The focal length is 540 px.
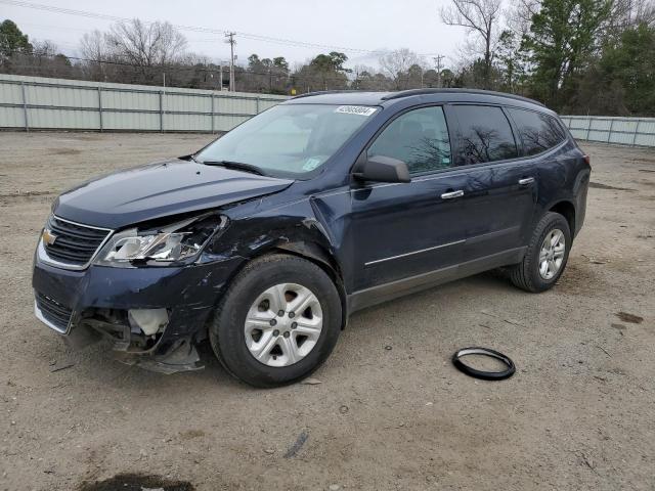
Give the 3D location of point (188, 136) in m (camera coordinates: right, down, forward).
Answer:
(-7.05, -5.54, 27.56)

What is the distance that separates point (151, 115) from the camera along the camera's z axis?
28.1 metres

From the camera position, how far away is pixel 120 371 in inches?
135

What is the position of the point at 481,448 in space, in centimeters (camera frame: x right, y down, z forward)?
(81, 107, 285)

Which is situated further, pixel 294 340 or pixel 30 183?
pixel 30 183

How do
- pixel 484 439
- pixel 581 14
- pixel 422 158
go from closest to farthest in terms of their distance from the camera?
1. pixel 484 439
2. pixel 422 158
3. pixel 581 14

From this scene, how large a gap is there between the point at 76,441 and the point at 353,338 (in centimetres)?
202

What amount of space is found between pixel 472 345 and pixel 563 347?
2.25 ft

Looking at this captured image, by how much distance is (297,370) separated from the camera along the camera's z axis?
331 centimetres

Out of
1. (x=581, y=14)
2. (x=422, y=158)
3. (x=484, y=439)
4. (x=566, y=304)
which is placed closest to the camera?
(x=484, y=439)

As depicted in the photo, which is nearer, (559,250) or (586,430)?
(586,430)

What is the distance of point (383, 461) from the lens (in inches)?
107

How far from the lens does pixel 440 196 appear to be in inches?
158

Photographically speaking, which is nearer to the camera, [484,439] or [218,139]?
[484,439]

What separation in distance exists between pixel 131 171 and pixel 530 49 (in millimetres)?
51826

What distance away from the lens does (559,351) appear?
13.2ft

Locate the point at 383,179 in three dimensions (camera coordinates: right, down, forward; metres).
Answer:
(0.35, -0.42, 3.44)

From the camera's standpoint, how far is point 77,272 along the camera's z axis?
9.57 feet

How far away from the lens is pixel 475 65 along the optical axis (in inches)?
1987

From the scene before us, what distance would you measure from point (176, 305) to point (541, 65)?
5206cm

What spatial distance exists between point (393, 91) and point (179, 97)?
26.8 metres

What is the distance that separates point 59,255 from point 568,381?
10.7 feet

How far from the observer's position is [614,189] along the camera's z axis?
533 inches
